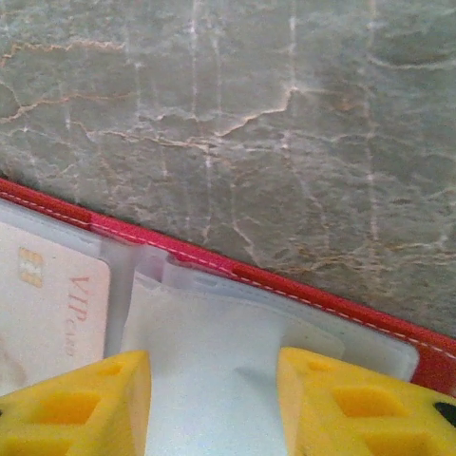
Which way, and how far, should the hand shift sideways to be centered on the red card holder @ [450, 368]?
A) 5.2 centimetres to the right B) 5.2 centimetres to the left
A
